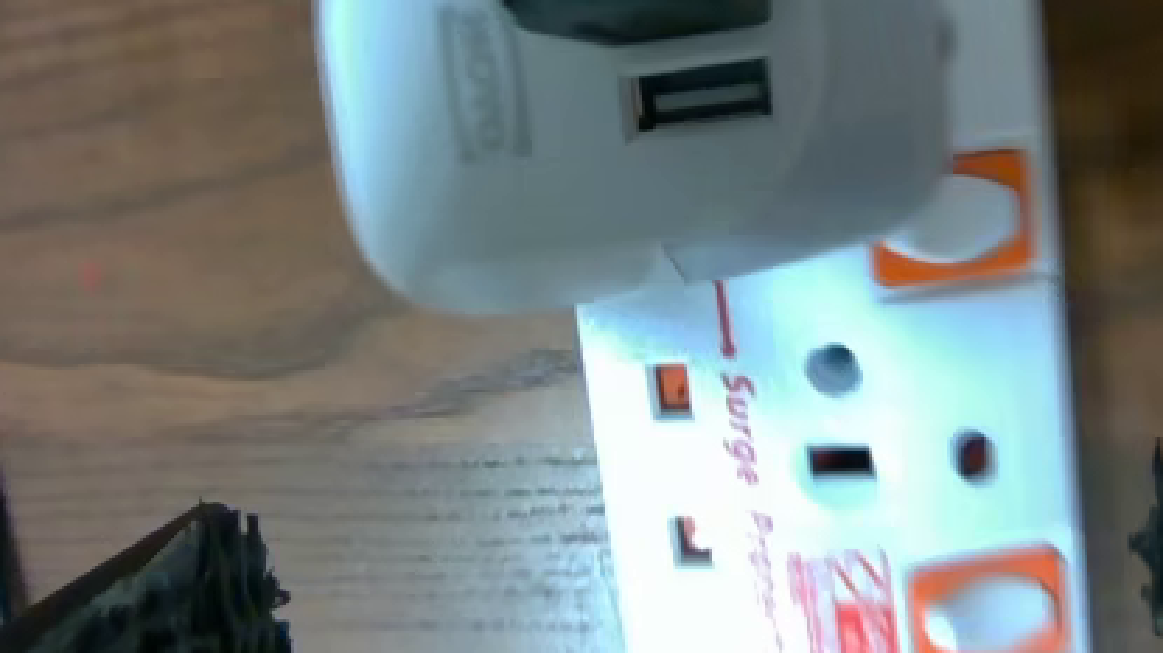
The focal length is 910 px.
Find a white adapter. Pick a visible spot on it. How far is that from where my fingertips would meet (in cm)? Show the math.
Where the fingertips would meet: pixel (673, 554), depth ≈ 9.5 cm
White adapter: pixel (567, 169), depth ≈ 9.5 cm
Forward = object depth - fingertip depth = 9.5 - 9.5 = 0.0 cm
Right of the fingertips ≈ -1.1 cm
Down from the fingertips ≈ -4.0 cm
Straight-line distance = √(forward² + right² + down²) = √(0.0² + (-1.1)² + (-4.0)²) = 4.1 cm
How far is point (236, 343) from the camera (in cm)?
17.9
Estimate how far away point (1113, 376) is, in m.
0.14
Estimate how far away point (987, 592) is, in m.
0.13
